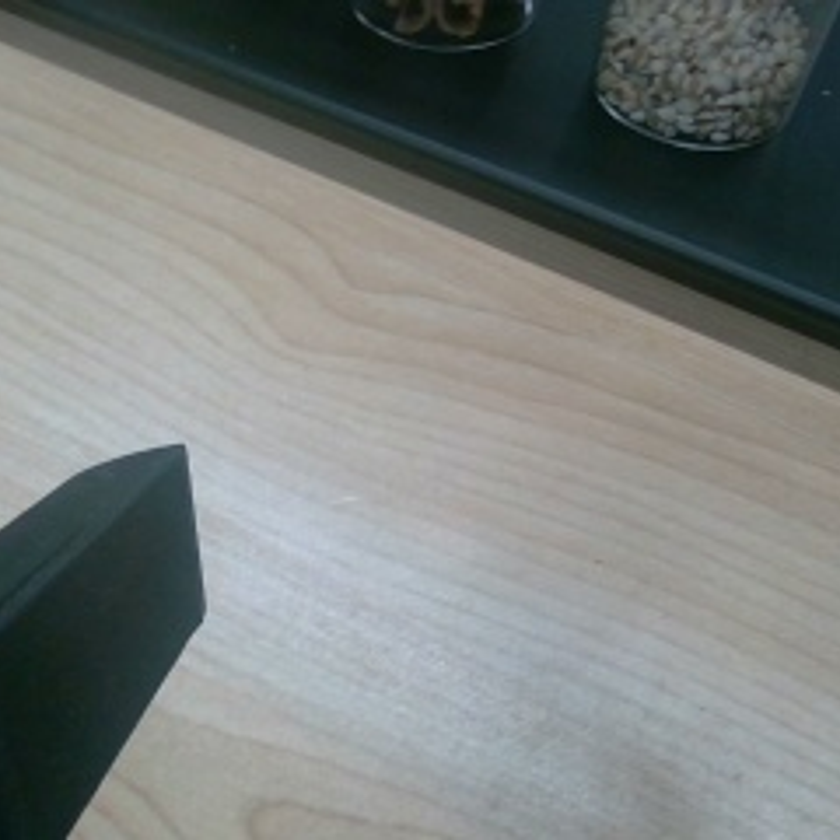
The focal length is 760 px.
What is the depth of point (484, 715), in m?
0.146
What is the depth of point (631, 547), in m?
0.168
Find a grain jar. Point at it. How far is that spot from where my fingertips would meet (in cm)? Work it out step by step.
Where the fingertips would meet: pixel (548, 463), depth ≈ 11.2 cm
Grain jar: pixel (712, 64), depth ≈ 20.8 cm
Forward = object depth − fingertip depth = 20.8 − 11.2 = 9.6 cm
Right of the fingertips ≈ 5.3 cm
Down from the fingertips ≈ -10.4 cm
Straight-line distance = √(forward² + right² + down²) = √(9.6² + 5.3² + (-10.4)²) = 15.1 cm
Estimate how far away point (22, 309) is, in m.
0.194
